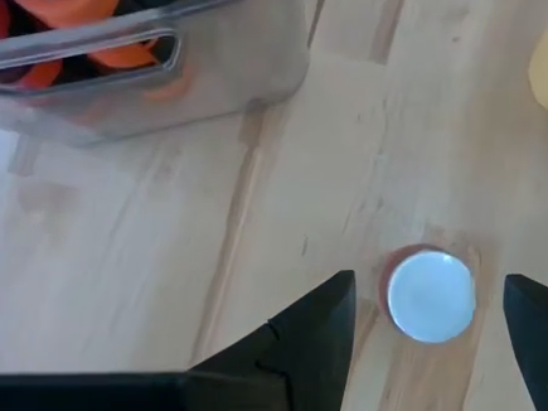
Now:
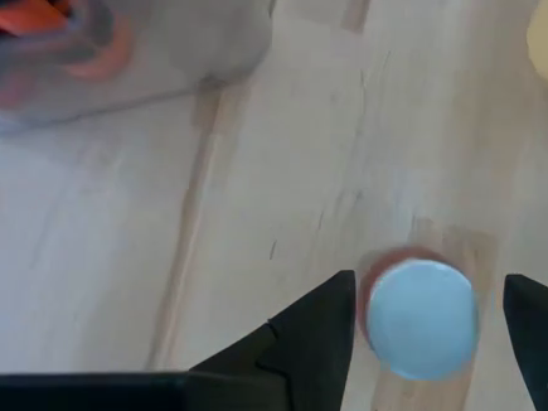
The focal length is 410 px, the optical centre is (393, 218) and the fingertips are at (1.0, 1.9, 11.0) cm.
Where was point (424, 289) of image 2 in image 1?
[432, 276]
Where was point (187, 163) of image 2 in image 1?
[233, 172]
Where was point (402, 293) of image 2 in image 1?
[414, 277]
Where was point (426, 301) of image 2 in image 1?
[435, 284]
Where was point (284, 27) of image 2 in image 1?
[320, 57]
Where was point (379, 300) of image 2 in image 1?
[399, 283]
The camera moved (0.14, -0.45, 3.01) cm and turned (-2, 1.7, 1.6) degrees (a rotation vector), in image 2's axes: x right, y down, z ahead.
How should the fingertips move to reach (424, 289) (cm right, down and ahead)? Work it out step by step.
Match in image 1: (432, 276)
Lens distortion: small
With the camera's turn undone = (432, 276) rotated by (2, -1.7, -1.6) degrees = (421, 260)
Disparity in y = 260 - 289 = -29 px
Pixels from centre = 260 - 218 = 42 px
Depth = (focal length · move down - pixels from centre · move ahead) / disparity = (410 · (-0.45) - 42 · 3.01) / (-29) = (-184.5 - 126.42) / (-29) = -310.92 / (-29) = 10.7 cm
Right of the camera = (x - centre x) · depth / focal length = (424 - 393) · 10.7 / 410 = 0.8 cm
Down from the camera = (y - centre y) · depth / focal length = (289 - 218) · 10.7 / 410 = 1.9 cm
From the fingertips = (right, down, depth) - fingertips = (0.8, 1.9, 10.7) - (1.0, 1.9, 11.0) = (-0.2, 0.0, -0.3) cm
Would closing now pinch that exact spot? yes
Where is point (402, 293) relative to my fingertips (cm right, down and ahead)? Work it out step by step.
Match in image 1: (414, 277)
Lens distortion: small
With the camera's turn undone = (414, 277) rotated by (2, -1.7, -1.6) degrees = (403, 262)
Disparity in y = 262 - 293 = -31 px
Pixels from centre = 262 - 218 = 44 px
Depth = (focal length · move down - pixels from centre · move ahead) / disparity = (410 · (-0.45) - 44 · 3.01) / (-31) = (-184.5 - 132.44) / (-31) = -316.94 / (-31) = 10.2 cm
Right of the camera = (x - centre x) · depth / focal length = (402 - 393) · 10.2 / 410 = 0.2 cm
Down from the camera = (y - centre y) · depth / focal length = (293 - 218) · 10.2 / 410 = 1.9 cm
From the fingertips = (right, down, depth) - fingertips = (0.2, 1.9, 10.2) - (1.0, 1.9, 11.0) = (-0.8, 0.0, -0.8) cm
Would closing now pinch that exact spot? yes
